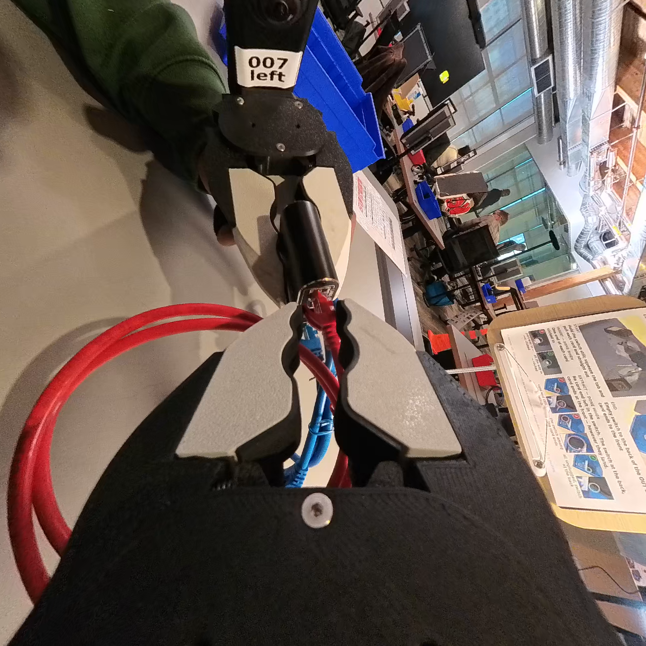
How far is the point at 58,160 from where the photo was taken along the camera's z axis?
190 millimetres

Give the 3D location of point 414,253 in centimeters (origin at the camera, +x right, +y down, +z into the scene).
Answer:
(141.1, -107.2, 420.3)

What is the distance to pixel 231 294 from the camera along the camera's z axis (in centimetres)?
27.0

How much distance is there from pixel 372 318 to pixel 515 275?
4202mm

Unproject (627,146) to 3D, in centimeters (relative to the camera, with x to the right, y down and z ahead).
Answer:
(488.5, -283.5, 434.6)

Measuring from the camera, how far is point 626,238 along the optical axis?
481.7 centimetres

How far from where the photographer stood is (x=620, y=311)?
44.8 cm

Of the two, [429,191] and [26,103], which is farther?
[429,191]

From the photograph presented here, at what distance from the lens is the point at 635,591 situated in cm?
107.6

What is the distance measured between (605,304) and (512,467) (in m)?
0.606

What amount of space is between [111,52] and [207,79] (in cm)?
6.8

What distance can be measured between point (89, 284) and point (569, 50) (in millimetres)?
6944

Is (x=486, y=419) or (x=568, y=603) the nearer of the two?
(x=568, y=603)

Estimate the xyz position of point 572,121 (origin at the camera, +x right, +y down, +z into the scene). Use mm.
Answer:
(4510, -3642, 4893)

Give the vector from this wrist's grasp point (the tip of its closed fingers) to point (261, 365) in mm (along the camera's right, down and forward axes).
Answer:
(-19, 22, -56)

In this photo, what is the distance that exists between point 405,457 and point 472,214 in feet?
19.546

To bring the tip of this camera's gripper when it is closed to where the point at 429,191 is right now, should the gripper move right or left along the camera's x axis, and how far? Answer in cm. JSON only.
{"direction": "right", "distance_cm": 97.3}

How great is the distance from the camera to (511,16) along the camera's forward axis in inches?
195.26

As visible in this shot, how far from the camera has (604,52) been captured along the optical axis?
3.642 m

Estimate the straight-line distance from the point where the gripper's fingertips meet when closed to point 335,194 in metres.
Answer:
0.087

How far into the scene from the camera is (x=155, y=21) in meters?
0.209

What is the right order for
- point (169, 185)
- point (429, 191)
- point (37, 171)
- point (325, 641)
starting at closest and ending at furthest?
point (325, 641), point (37, 171), point (169, 185), point (429, 191)

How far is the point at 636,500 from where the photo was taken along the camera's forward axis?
354 millimetres

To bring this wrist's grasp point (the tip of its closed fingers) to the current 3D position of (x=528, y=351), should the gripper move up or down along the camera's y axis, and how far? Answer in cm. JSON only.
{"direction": "down", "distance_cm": 5.9}

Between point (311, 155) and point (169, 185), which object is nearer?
point (311, 155)

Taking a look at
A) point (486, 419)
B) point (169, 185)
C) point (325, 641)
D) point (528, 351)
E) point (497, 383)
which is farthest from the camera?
point (497, 383)

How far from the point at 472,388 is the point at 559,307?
4.169 feet
